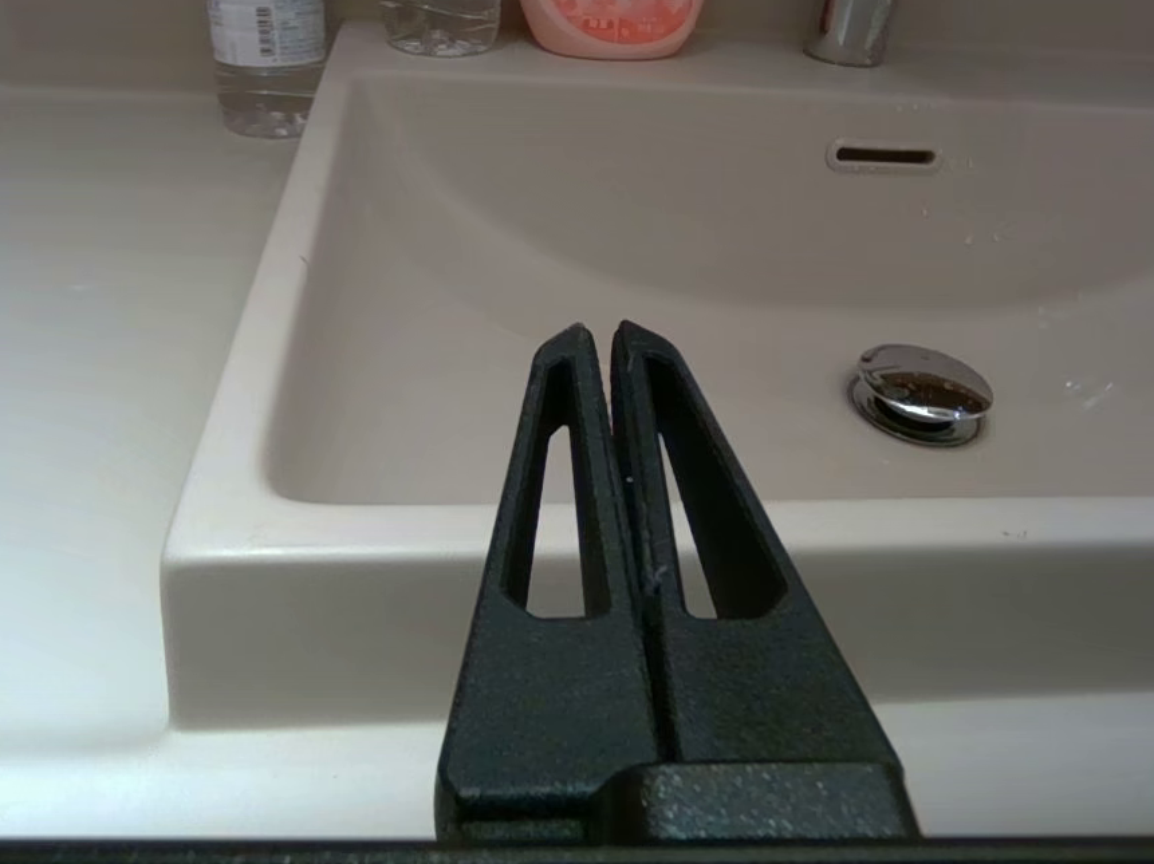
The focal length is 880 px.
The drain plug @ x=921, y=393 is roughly 6.3 centimeters across.
